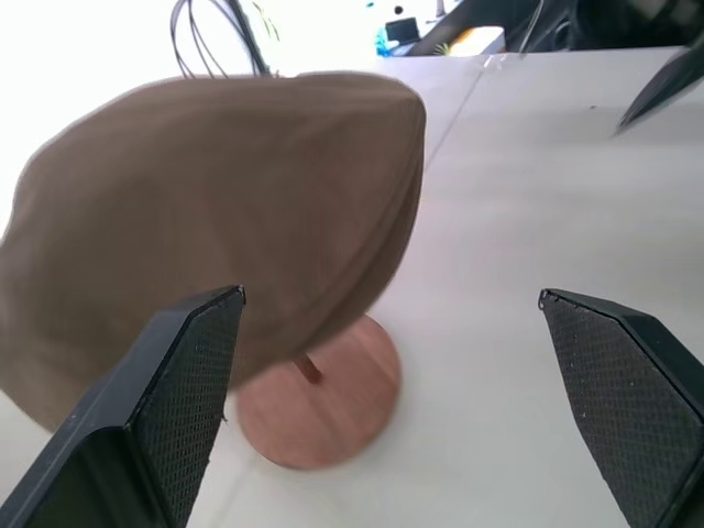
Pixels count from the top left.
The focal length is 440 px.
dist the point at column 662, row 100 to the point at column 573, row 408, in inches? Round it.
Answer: 8 in.
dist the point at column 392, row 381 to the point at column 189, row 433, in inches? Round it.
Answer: 11 in.
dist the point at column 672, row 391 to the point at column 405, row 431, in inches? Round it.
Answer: 10 in.
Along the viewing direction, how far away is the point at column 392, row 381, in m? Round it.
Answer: 0.33 m.
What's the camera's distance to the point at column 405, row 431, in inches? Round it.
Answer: 12 in.
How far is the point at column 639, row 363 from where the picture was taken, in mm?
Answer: 70 mm.
